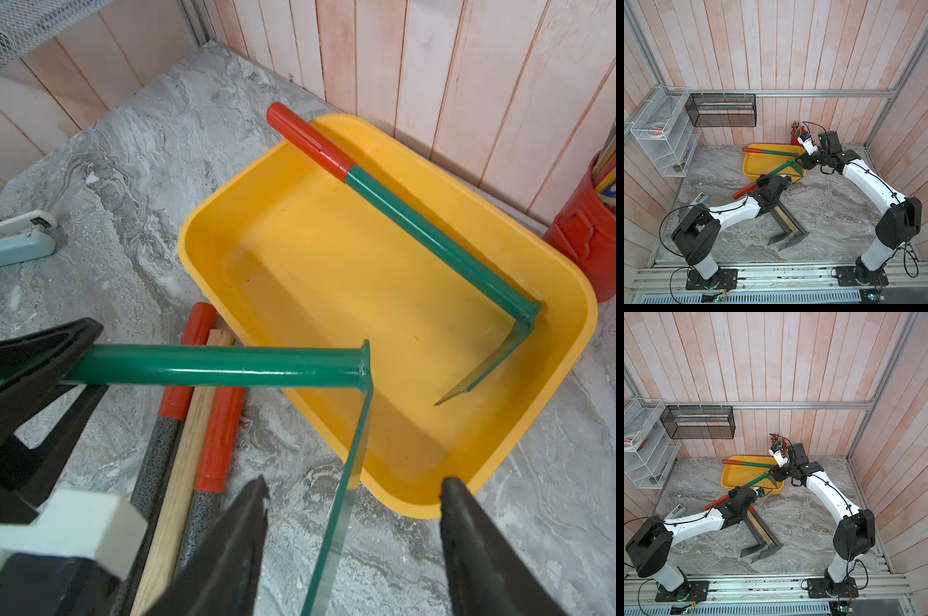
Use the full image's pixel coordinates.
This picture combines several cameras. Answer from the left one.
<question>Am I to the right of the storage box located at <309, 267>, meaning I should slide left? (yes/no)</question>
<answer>yes</answer>
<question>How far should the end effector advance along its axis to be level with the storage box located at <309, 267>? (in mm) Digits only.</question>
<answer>320</answer>
